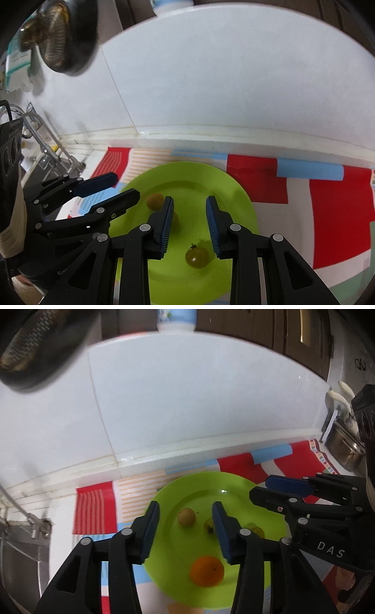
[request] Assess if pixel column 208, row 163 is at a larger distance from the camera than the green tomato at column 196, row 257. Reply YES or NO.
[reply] YES.
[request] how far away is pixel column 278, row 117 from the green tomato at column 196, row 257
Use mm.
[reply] I get 214mm.
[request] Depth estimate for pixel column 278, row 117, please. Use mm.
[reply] Pixel column 278, row 117 sits about 178mm away.
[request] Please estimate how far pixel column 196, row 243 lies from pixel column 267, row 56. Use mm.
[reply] Somewhere around 248mm.
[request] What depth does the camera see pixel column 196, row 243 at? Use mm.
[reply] 164mm or so.
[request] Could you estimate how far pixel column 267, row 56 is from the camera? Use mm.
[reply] Looks like 120mm.
